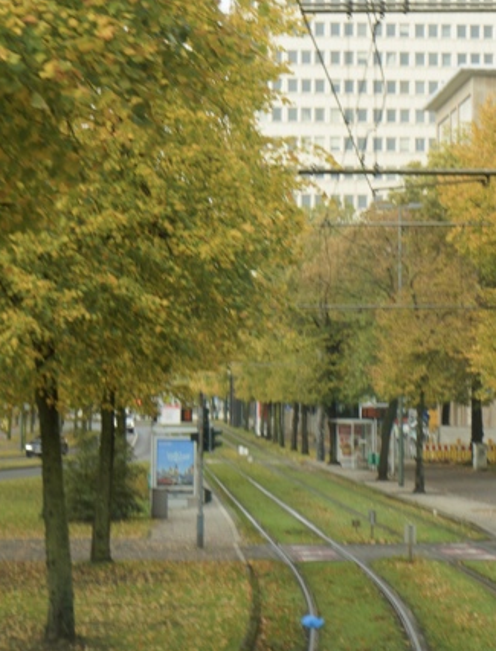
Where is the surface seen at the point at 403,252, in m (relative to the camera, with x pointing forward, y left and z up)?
(62.49, -6.06, 2.85)

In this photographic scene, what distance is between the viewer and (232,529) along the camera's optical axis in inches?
1591

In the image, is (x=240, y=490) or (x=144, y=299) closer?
(x=144, y=299)

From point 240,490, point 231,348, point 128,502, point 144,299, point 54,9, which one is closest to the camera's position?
point 54,9

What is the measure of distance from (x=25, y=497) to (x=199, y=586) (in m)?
26.9

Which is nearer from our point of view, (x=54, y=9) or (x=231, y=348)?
(x=54, y=9)

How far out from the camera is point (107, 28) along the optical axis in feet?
27.8

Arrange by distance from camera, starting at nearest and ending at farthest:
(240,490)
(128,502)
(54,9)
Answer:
1. (54,9)
2. (128,502)
3. (240,490)

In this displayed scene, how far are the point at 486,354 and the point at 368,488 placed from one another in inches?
474

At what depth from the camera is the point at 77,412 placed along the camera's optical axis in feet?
94.9

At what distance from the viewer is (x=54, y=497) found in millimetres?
20732

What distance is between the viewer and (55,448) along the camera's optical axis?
2040cm

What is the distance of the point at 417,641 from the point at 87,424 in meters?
13.2

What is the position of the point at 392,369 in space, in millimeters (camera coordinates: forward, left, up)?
(56544, -5083, -1539)

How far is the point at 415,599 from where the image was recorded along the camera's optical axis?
26.1 metres

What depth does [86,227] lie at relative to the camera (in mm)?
17887

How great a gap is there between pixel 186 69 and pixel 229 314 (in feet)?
40.6

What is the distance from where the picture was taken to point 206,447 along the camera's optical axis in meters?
38.9

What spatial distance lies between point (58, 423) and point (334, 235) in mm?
47543

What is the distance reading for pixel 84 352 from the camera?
18946 mm

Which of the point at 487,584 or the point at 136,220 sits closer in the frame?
the point at 136,220

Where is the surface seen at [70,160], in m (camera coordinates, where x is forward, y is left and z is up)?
(10.03, 1.10, 1.03)

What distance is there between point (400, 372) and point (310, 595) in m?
30.0
